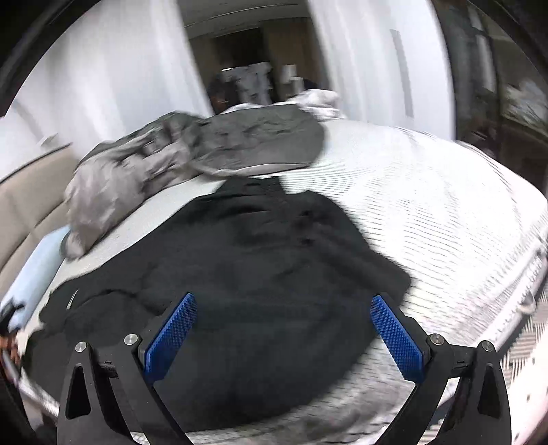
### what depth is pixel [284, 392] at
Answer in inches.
5

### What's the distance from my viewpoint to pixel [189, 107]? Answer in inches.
56

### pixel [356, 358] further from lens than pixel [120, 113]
no

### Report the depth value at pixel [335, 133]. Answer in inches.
32

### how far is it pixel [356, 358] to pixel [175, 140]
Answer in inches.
38

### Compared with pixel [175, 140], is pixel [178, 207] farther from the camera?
no

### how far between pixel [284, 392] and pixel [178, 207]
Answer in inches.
24

